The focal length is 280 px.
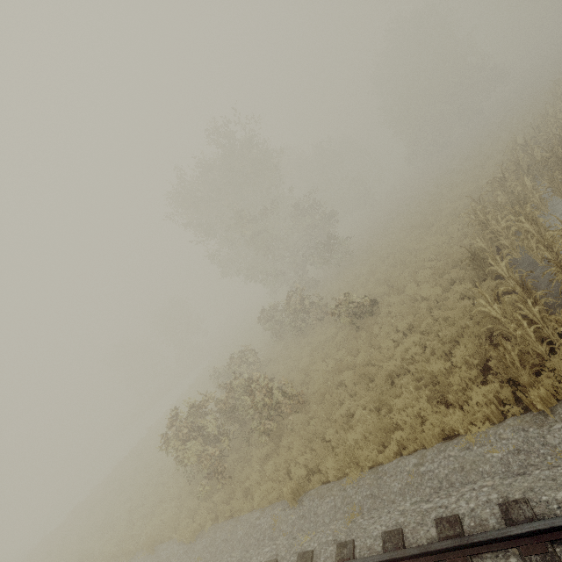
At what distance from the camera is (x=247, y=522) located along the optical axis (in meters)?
8.16

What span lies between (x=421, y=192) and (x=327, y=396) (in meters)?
25.2

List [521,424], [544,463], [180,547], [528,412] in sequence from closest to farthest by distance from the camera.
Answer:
[544,463], [521,424], [528,412], [180,547]

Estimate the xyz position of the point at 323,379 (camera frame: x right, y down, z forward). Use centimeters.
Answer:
(176, 409, 1163)

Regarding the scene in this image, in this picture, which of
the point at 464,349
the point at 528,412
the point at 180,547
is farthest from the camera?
the point at 180,547

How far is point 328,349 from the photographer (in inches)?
542

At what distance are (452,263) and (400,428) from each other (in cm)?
780

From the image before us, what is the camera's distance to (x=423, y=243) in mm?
16266

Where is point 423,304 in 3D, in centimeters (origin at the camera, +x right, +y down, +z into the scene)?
(572, 93, 1126)

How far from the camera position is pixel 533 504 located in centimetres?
406

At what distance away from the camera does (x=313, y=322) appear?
17.9 metres

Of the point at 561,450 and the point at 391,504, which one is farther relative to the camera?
the point at 391,504

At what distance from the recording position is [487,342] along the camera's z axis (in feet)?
24.4

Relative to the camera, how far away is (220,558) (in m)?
7.61

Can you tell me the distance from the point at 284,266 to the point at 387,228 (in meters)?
12.4

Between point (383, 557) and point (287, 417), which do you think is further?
point (287, 417)

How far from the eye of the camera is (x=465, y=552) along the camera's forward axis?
409 cm

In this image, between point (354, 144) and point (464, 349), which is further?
point (354, 144)

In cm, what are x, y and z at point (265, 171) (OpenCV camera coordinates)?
(-149, -1063, 2731)

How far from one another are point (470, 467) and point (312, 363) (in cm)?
868
